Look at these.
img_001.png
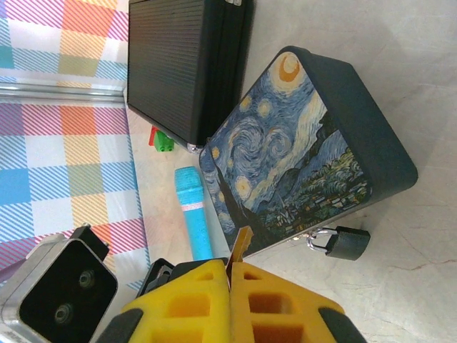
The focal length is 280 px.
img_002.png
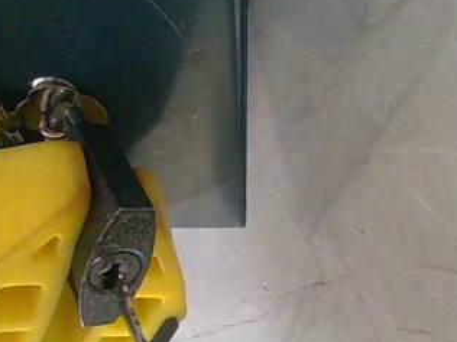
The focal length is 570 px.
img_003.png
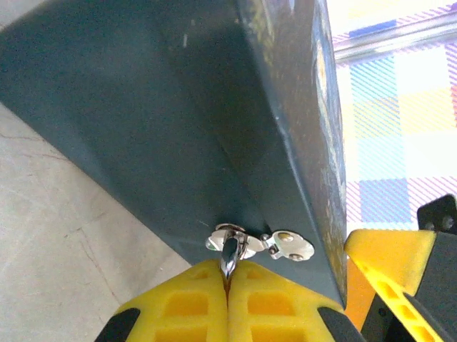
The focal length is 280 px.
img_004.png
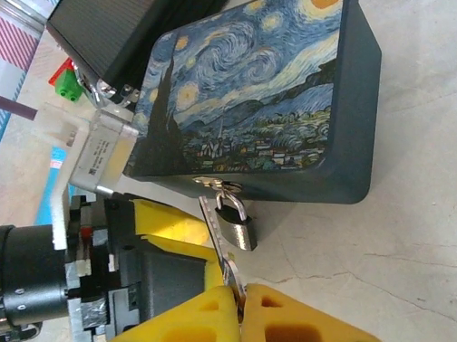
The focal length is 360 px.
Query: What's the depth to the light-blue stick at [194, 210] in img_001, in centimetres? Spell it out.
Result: forty-five centimetres
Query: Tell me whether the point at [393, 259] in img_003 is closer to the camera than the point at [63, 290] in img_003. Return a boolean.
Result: false
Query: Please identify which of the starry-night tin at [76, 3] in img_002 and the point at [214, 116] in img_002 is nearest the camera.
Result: the starry-night tin at [76, 3] in img_002
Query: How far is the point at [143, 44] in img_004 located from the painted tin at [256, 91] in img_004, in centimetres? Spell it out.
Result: twenty centimetres
